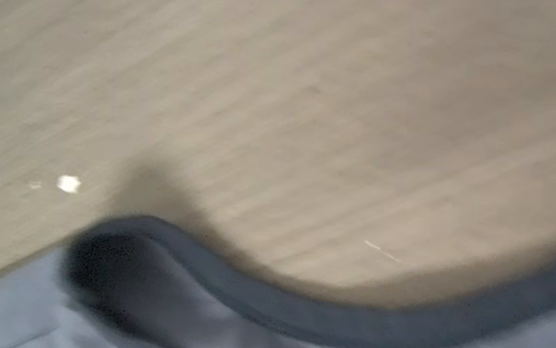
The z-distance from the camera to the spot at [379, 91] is 16.3 centimetres.
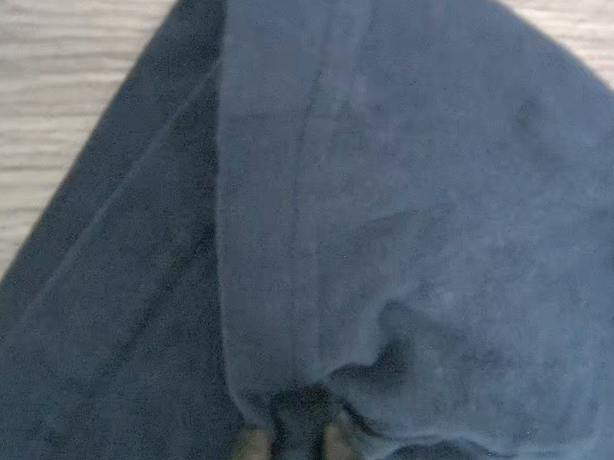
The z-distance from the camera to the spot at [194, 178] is 8.9 centimetres.
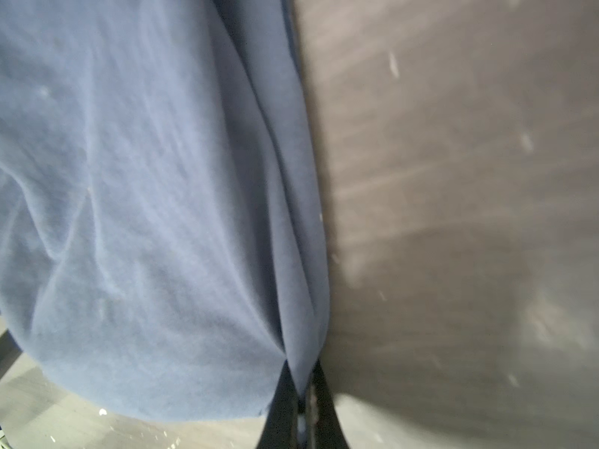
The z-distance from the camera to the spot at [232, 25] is 6.3 centimetres.
